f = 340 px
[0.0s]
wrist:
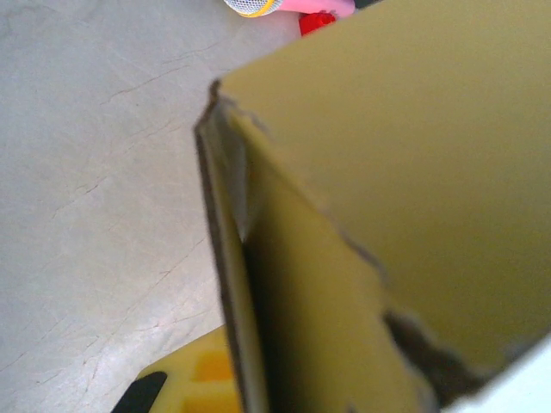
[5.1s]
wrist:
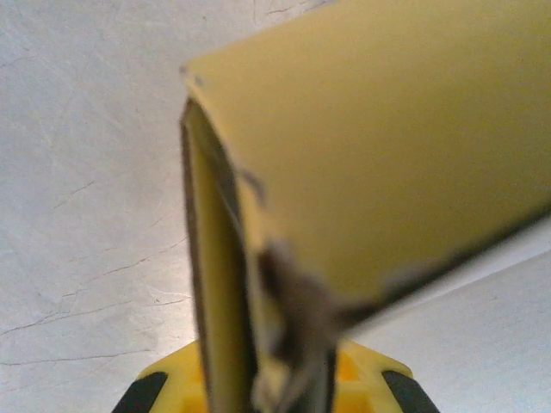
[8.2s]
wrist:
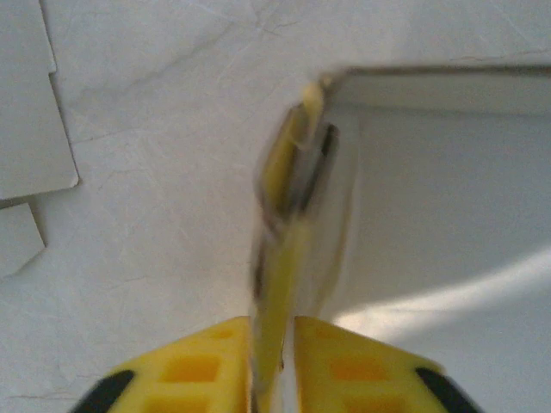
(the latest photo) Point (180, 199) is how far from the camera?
5.1 inches
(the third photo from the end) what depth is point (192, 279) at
10.4 inches
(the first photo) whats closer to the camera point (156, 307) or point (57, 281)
point (57, 281)
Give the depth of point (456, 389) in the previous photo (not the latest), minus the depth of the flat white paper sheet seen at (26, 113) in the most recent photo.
3.6 inches
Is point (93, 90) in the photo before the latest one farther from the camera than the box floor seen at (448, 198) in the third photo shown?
nope
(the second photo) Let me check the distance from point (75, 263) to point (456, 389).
8.8 inches
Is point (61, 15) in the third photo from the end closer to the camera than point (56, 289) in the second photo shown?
nope
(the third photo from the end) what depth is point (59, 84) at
7.7 inches
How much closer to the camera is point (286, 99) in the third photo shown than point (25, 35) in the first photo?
2.2 inches
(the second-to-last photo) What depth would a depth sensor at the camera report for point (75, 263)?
4.9 inches
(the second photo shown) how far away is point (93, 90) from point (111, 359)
4.3 inches
